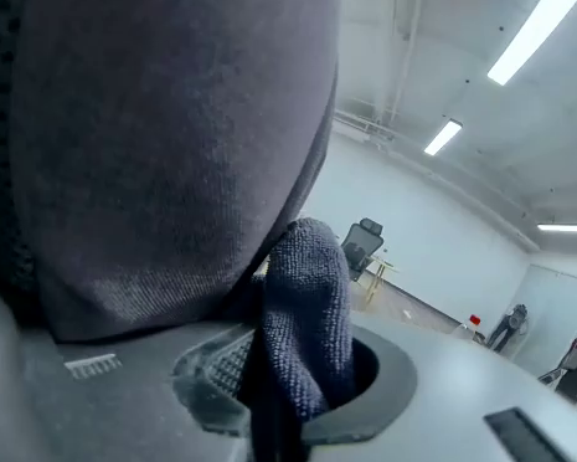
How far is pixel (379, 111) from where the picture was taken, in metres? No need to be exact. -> 3.23 metres
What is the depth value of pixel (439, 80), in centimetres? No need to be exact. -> 184 centimetres
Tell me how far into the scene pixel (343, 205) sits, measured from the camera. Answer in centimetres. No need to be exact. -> 451 centimetres
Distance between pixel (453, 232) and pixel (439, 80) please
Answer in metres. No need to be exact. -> 3.39 metres
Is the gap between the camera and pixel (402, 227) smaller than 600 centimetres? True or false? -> True
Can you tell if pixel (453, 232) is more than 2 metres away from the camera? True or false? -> True
